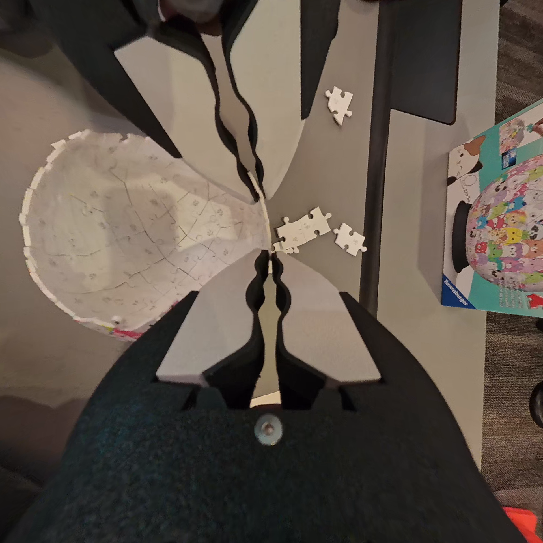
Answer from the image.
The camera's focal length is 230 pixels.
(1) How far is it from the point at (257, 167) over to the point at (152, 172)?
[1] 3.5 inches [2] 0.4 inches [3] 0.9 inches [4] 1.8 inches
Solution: 1
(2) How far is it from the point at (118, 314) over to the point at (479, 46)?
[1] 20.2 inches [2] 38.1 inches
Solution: 1
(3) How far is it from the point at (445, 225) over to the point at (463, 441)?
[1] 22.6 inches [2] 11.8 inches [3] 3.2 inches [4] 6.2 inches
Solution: 2
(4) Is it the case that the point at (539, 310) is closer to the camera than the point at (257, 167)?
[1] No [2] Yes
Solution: 1
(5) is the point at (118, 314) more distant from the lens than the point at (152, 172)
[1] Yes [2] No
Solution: 2
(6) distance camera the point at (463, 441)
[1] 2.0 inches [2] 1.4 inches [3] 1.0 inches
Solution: 1
